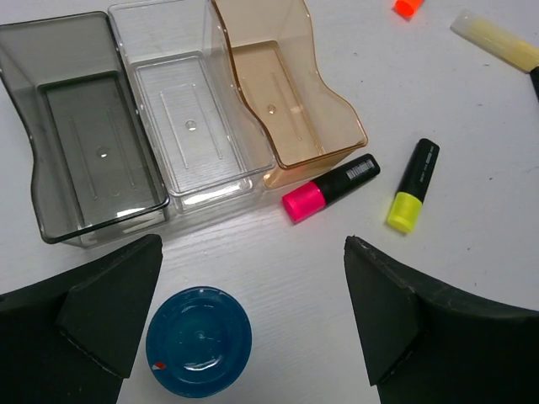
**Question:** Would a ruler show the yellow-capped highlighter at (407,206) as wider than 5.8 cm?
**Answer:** Nope

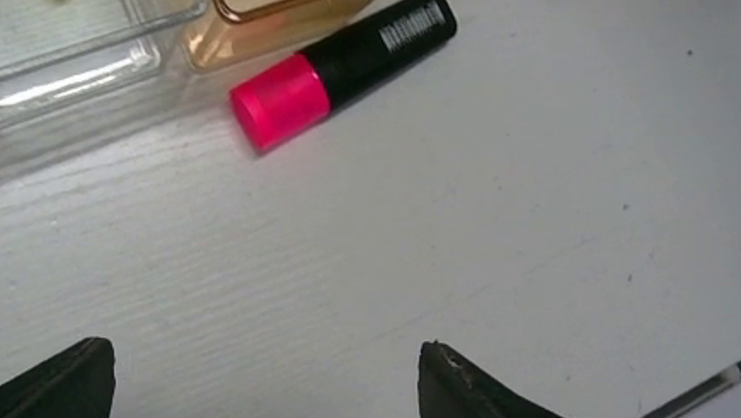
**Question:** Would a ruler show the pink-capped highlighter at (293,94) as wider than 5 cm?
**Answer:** Nope

